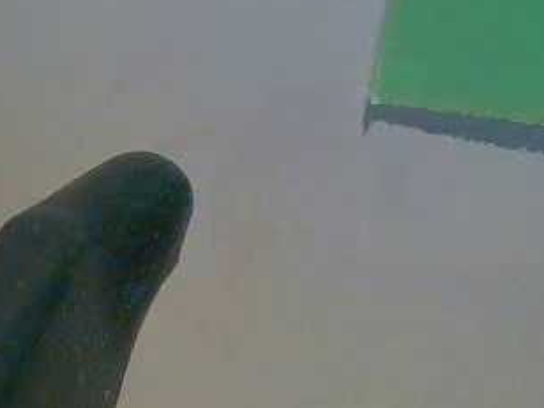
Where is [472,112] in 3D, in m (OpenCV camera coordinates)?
(0.097, -0.044, 0.336)

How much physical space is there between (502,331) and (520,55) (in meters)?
0.23

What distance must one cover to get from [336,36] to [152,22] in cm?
8.2

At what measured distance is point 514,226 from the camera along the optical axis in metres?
0.40

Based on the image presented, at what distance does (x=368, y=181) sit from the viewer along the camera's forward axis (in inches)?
14.96

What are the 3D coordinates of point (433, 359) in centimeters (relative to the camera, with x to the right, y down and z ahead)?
(11.5, 11.0, 50.9)

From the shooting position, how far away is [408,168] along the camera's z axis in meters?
0.37

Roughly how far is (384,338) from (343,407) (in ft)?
0.35

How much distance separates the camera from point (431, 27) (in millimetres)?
305

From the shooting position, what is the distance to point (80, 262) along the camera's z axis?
7.5 centimetres

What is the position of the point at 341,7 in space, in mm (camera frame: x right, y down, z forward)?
(30, -85, 305)

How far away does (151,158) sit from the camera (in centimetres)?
10.6

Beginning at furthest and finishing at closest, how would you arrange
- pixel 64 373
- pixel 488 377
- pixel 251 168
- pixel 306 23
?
pixel 488 377, pixel 251 168, pixel 306 23, pixel 64 373

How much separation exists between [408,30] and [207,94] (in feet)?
0.34

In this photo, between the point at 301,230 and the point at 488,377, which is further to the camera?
the point at 488,377

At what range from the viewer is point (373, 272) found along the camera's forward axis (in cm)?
43.9

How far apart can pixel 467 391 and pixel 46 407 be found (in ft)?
1.68

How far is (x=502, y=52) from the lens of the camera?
30.9cm

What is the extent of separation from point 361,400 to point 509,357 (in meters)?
0.12

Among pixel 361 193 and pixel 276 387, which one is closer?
pixel 361 193

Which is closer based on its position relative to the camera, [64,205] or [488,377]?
[64,205]

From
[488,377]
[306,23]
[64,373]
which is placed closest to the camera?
[64,373]

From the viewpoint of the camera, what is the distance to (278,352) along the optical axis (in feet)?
1.70
